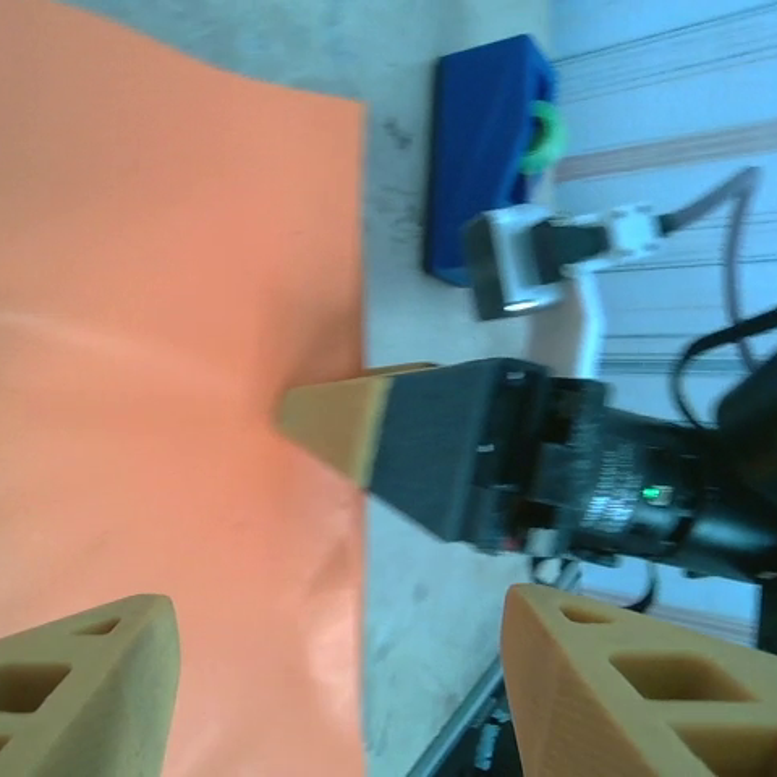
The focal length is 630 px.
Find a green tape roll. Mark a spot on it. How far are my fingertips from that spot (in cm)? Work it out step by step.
Where the fingertips would meet: at (333, 614), depth ≈ 9.4 cm
Green tape roll: at (546, 152), depth ≈ 41.4 cm
Ahead = object depth − fingertip depth = 41.4 − 9.4 = 32.0 cm
Right of the fingertips ≈ 14.3 cm
Down from the fingertips ≈ -18.7 cm
Total distance = √(ahead² + right² + down²) = √(32.0² + 14.3² + (-18.7)²) = 39.7 cm
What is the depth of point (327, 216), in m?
0.219
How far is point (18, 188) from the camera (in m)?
0.141
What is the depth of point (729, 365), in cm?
64.9
